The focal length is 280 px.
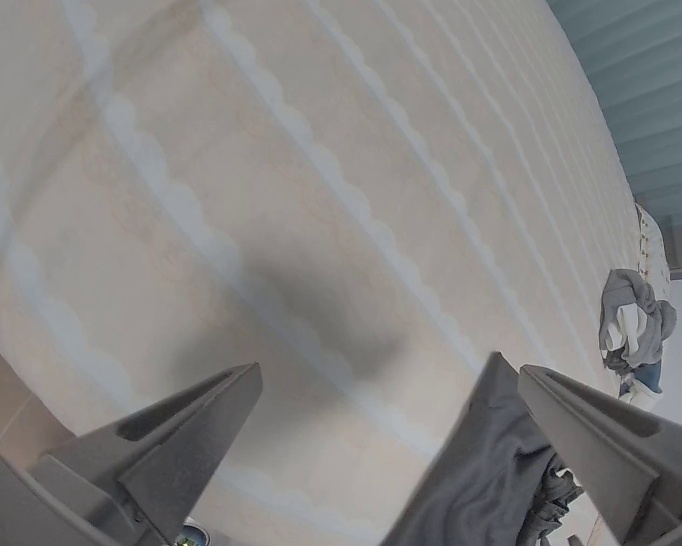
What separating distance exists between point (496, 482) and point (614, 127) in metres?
1.657

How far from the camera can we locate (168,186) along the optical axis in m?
0.120

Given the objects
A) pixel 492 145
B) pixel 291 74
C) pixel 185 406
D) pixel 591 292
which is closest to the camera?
pixel 185 406

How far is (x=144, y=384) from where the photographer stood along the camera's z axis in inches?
4.44

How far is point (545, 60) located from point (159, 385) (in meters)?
0.739

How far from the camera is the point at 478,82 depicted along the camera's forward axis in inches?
9.31

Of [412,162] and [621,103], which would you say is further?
[621,103]

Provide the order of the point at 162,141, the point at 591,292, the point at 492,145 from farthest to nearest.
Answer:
the point at 591,292 > the point at 492,145 > the point at 162,141

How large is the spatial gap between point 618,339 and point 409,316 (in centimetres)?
50.7

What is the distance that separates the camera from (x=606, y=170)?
1.782ft

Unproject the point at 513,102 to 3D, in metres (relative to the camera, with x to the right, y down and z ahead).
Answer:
(0.217, -0.216, 0.272)

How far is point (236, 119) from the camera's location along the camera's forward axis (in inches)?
5.28

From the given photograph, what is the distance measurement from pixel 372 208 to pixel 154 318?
0.131 metres

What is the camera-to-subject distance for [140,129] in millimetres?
113

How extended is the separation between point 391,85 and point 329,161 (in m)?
0.090

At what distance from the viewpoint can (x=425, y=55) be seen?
20.0 centimetres

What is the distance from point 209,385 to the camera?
0.082 meters

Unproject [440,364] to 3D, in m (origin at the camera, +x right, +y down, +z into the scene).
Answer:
(0.070, 0.069, 0.194)

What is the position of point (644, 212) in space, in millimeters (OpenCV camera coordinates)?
(1381, -233, 802)

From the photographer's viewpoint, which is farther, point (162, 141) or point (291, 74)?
point (291, 74)

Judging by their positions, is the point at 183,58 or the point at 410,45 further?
the point at 410,45

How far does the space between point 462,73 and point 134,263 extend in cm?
31.3

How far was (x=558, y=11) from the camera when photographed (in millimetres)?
686
